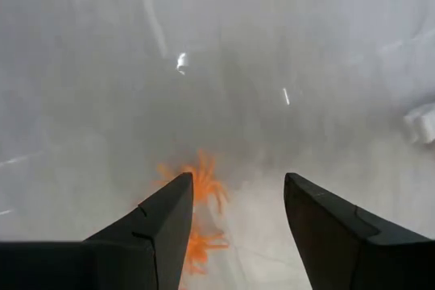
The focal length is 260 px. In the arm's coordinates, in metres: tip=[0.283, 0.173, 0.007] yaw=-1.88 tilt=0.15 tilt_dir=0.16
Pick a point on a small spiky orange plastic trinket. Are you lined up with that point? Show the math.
Small spiky orange plastic trinket: at (199, 193)
Where the gripper would land: (244, 177)
Error right in the image ≈ -0.020 m
Error up in the image ≈ -0.009 m
Image right, in the arm's axes = (cos(yaw), sin(yaw)) = (cos(-1.88), sin(-1.88)) = (-0.304, -0.953)
Image up, in the arm's axes = (-sin(yaw), cos(yaw)) = (0.953, -0.304)
Move = error right * image right + error up * image up = -0.020 * (-0.304, -0.953) + (-0.009) * (0.953, -0.304) = (-0.002, 0.022) m
New position = tip + move = (0.283, 0.173) + (-0.002, 0.022) = (0.281, 0.195) m
Distance to move = sqrt((-0.002)^2 + 0.022^2) = 0.022 m
Lined up (within 0.02 m)? 0.022 >= 0.02, so no
